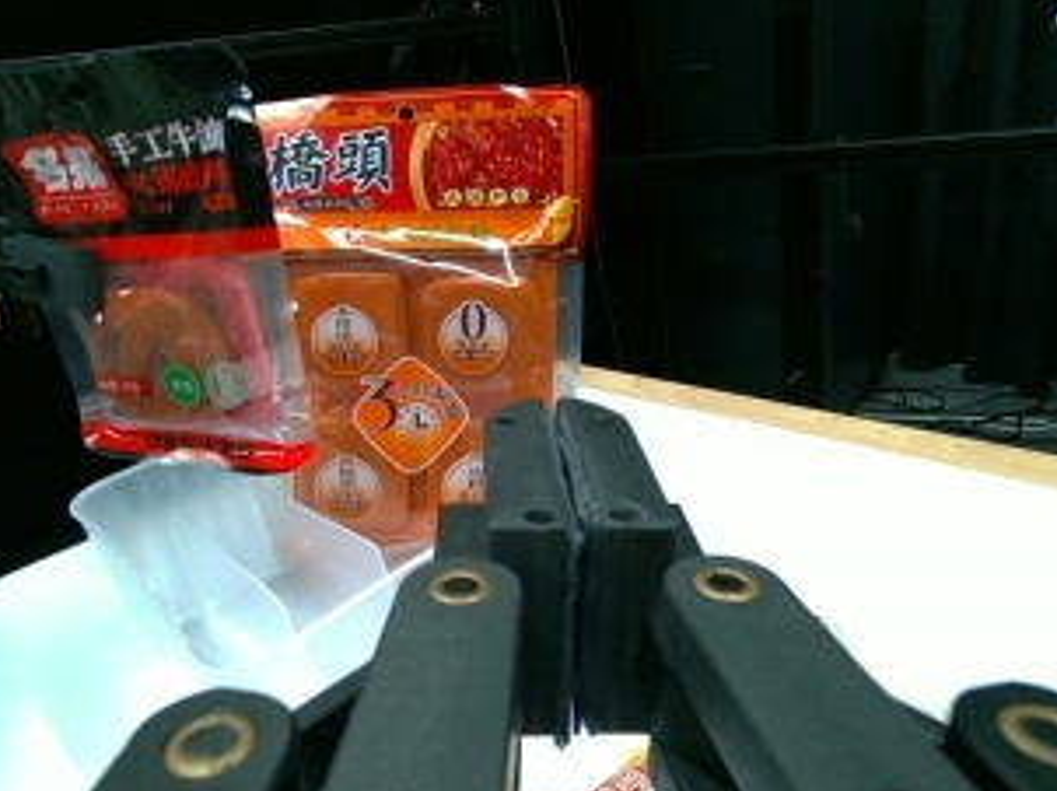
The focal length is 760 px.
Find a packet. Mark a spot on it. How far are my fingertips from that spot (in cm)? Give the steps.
Where the fingertips would meet: at (545, 454), depth ≈ 11.2 cm
Packet: at (117, 159), depth ≈ 25.6 cm
Ahead = object depth − fingertip depth = 25.6 − 11.2 = 14.4 cm
Right of the fingertips ≈ -13.3 cm
Down from the fingertips ≈ -9.1 cm
Distance = √(ahead² + right² + down²) = √(14.4² + (-13.3)² + (-9.1)²) = 21.6 cm
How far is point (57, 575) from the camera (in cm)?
48.5
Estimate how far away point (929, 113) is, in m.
1.852
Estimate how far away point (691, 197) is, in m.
1.630
